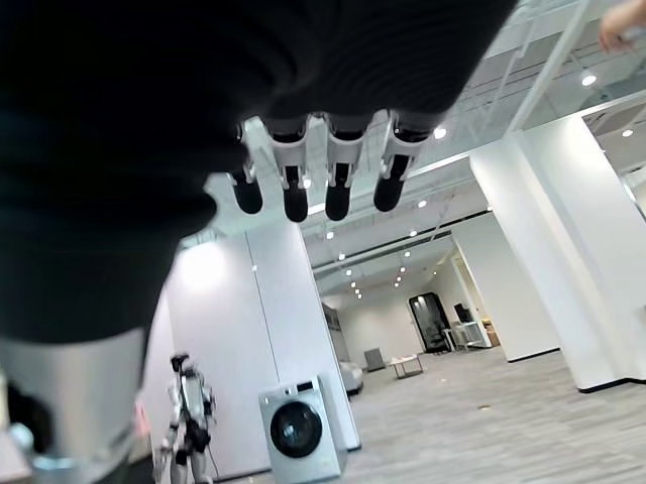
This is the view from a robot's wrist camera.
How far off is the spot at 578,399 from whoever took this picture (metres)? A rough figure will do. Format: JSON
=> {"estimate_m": 2.2}
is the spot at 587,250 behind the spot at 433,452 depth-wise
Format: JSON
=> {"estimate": true}
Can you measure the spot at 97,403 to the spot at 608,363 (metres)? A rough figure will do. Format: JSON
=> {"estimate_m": 3.2}
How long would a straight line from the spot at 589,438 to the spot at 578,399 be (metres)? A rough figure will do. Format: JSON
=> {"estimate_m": 0.7}
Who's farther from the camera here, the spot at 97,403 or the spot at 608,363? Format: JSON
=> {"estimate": "spot at 608,363"}
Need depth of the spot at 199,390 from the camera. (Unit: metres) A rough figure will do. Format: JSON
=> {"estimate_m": 1.8}
